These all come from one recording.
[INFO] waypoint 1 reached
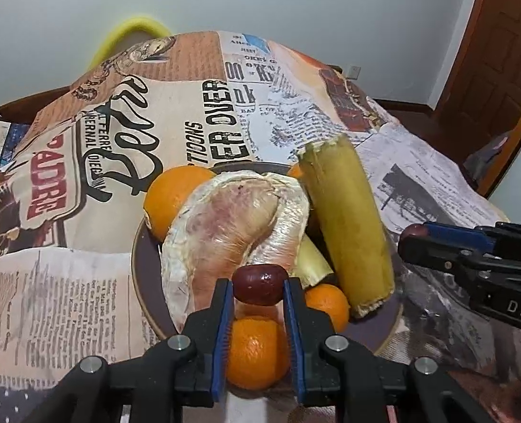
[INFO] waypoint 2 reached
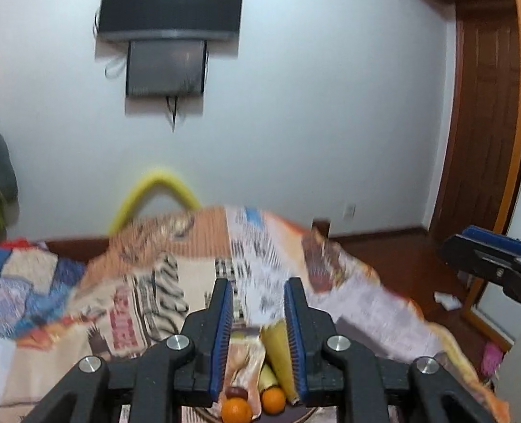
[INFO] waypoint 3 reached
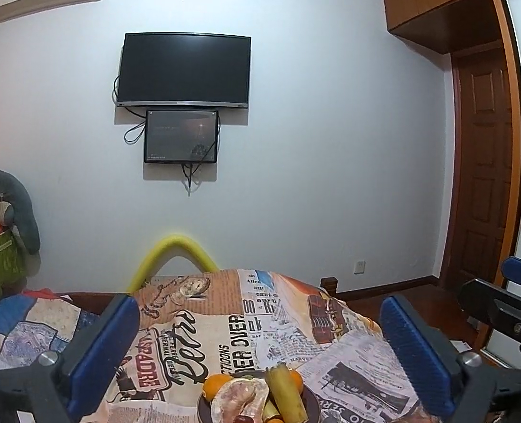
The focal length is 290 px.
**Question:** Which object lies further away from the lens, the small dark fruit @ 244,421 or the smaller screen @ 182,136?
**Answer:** smaller screen

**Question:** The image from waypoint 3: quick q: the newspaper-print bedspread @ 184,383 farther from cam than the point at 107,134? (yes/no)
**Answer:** No

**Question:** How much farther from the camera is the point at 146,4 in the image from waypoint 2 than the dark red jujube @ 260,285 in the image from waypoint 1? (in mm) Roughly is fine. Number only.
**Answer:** 975

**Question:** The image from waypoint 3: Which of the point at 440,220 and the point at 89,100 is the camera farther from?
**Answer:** point at 440,220

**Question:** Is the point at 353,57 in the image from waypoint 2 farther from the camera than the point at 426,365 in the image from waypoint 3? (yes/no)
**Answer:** Yes

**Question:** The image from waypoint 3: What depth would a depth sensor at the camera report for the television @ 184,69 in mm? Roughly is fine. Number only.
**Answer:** 1420

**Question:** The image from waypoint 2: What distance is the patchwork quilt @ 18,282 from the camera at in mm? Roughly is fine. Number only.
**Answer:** 673

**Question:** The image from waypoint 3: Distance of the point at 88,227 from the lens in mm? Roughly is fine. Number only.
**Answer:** 1476

